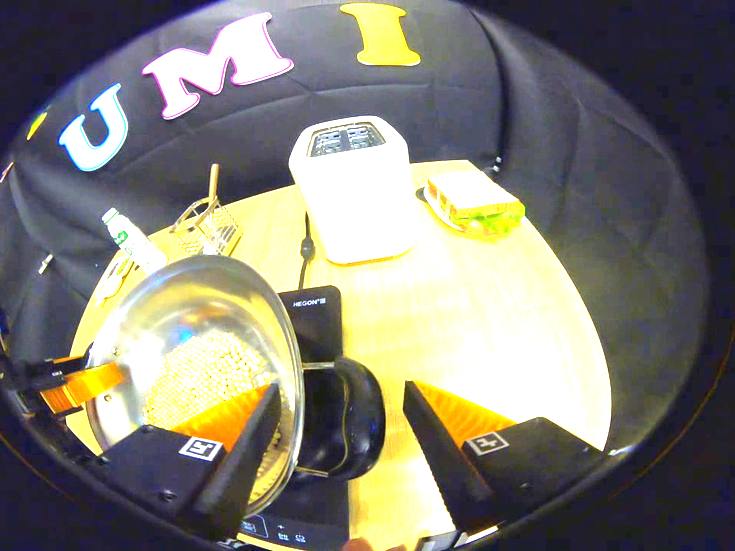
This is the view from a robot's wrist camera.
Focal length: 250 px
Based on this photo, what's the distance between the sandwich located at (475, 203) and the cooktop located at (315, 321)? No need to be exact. approx. 25 cm
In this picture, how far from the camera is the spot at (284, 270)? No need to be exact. approx. 35 cm
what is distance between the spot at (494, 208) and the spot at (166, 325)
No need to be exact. approx. 43 cm
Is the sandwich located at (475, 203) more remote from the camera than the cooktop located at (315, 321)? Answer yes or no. yes
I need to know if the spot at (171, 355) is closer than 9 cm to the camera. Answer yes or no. no
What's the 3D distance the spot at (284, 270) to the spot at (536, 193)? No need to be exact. approx. 76 cm
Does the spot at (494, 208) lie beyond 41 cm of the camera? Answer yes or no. no
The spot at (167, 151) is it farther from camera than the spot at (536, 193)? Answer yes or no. no
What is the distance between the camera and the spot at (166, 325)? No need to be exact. approx. 20 cm
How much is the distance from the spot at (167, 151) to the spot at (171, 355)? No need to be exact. approx. 67 cm
